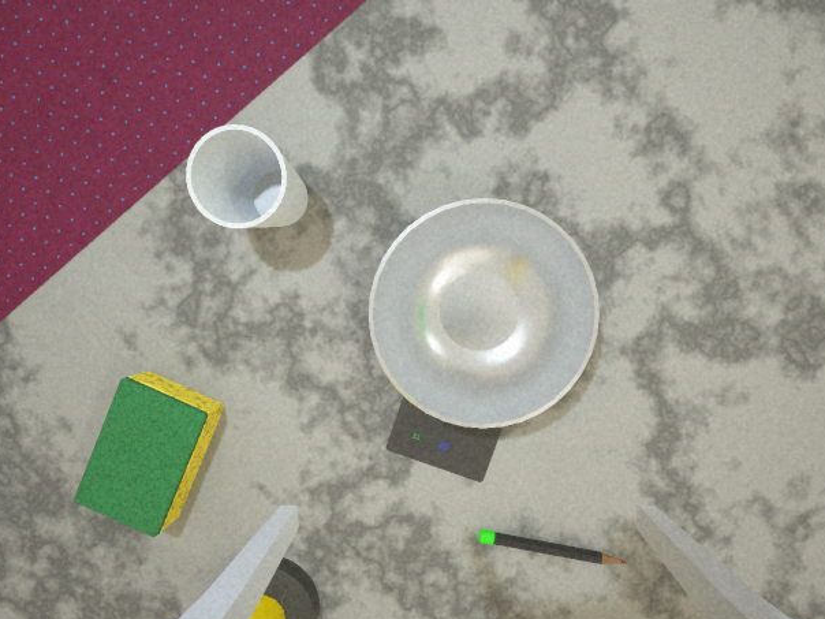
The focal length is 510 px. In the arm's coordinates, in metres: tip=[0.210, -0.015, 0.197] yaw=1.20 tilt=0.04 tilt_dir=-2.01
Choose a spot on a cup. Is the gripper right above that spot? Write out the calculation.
Cup: at (243, 179)
Going straight down, the gripper lands at: (459, 372)
Offset right in the picture: about -0.166 m
Offset up in the picture: about 0.149 m
Picture right, in the arm's axes = (cos(yaw), sin(yaw)) = (cos(1.20), sin(1.20)) = (0.362, 0.932)
Picture up, in the arm's axes = (-sin(yaw), cos(yaw)) = (-0.932, 0.362)
Move = offset right * picture right + offset up * picture up = -0.166 * (0.362, 0.932) + 0.149 * (-0.932, 0.362) = (-0.199, -0.101) m
Goal = tip + move = (0.210, -0.015) + (-0.199, -0.101) = (0.011, -0.116) m
Length of the move = sqrt((-0.199)^2 + (-0.101)^2) = 0.223 m
Lined up (within 0.02 m)? 0.223 >= 0.02, so no
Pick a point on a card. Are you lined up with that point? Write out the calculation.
Card: at (443, 443)
Going straight down, the gripper lands at: (459, 372)
Offset right in the picture: about -0.014 m
Offset up in the picture: about -0.061 m
Picture right, in the arm's axes = (cos(yaw), sin(yaw)) = (cos(1.20), sin(1.20)) = (0.362, 0.932)
Picture up, in the arm's axes = (-sin(yaw), cos(yaw)) = (-0.932, 0.362)
Move = offset right * picture right + offset up * picture up = -0.014 * (0.362, 0.932) + (-0.061) * (-0.932, 0.362) = (0.052, -0.035) m
Goal = tip + move = (0.210, -0.015) + (0.052, -0.035) = (0.262, -0.050) m
Length of the move = sqrt(0.052^2 + (-0.035)^2) = 0.063 m
Lined up (within 0.02 m)? 0.063 >= 0.02, so no
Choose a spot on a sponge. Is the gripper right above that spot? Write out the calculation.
Sponge: at (148, 452)
Going straight down, the gripper lands at: (459, 372)
Offset right in the picture: about -0.242 m
Offset up in the picture: about -0.061 m
Picture right, in the arm's axes = (cos(yaw), sin(yaw)) = (cos(1.20), sin(1.20)) = (0.362, 0.932)
Picture up, in the arm's axes = (-sin(yaw), cos(yaw)) = (-0.932, 0.362)
Move = offset right * picture right + offset up * picture up = -0.242 * (0.362, 0.932) + (-0.061) * (-0.932, 0.362) = (-0.031, -0.248) m
Goal = tip + move = (0.210, -0.015) + (-0.031, -0.248) = (0.179, -0.263) m
Length of the move = sqrt((-0.031)^2 + (-0.248)^2) = 0.250 m
Lined up (within 0.02 m)? 0.250 >= 0.02, so no
